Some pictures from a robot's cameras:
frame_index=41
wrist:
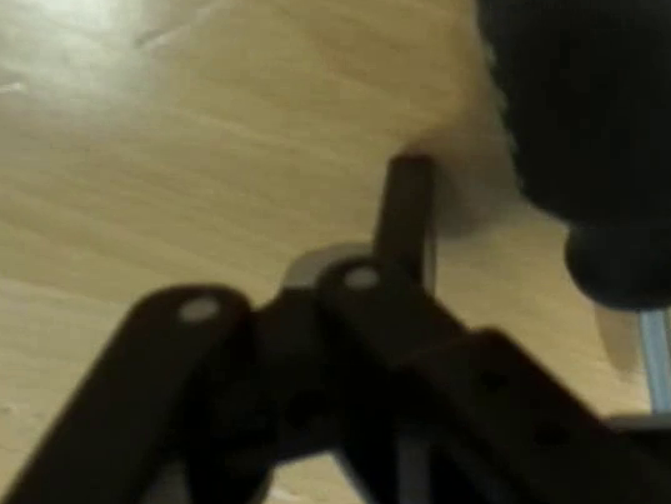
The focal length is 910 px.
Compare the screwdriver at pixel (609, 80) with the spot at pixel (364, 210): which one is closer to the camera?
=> The screwdriver at pixel (609, 80).
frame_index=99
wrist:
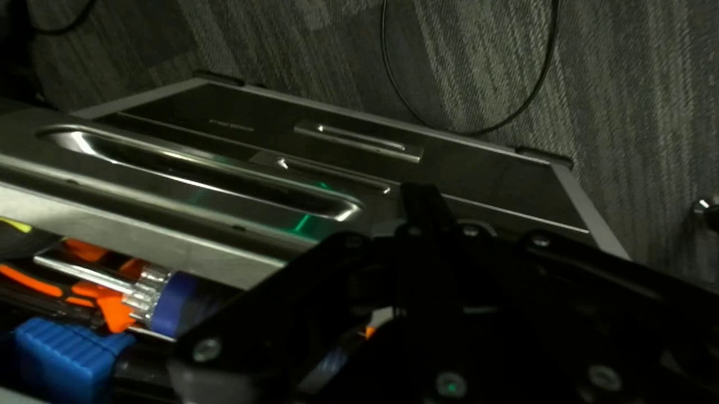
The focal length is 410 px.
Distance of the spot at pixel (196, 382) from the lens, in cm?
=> 8 cm.
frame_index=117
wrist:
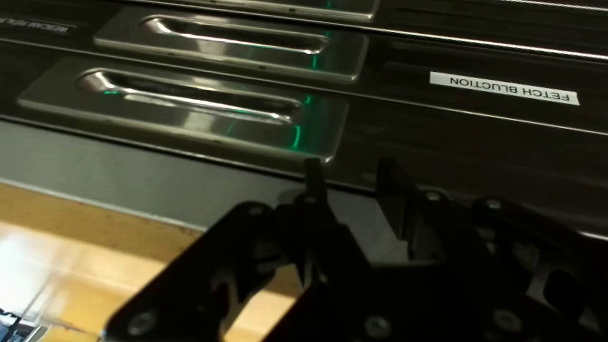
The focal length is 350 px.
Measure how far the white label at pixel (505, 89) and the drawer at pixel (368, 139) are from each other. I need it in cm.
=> 10 cm.
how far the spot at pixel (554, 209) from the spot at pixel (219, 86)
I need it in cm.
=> 19 cm.
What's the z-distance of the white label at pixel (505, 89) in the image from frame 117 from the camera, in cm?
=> 21 cm.
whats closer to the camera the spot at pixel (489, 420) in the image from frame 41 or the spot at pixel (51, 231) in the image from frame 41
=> The spot at pixel (489, 420) in the image from frame 41.
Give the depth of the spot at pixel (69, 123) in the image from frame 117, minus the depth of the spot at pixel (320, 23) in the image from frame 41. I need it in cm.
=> 6 cm.
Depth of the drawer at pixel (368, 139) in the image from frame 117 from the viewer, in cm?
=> 19 cm.
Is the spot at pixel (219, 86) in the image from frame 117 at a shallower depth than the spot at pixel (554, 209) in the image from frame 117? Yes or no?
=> No.
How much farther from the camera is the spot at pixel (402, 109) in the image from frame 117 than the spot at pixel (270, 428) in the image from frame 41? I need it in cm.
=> 8 cm.
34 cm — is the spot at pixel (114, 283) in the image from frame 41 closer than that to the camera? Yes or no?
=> Yes.
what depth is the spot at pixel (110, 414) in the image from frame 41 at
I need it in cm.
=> 10 cm.
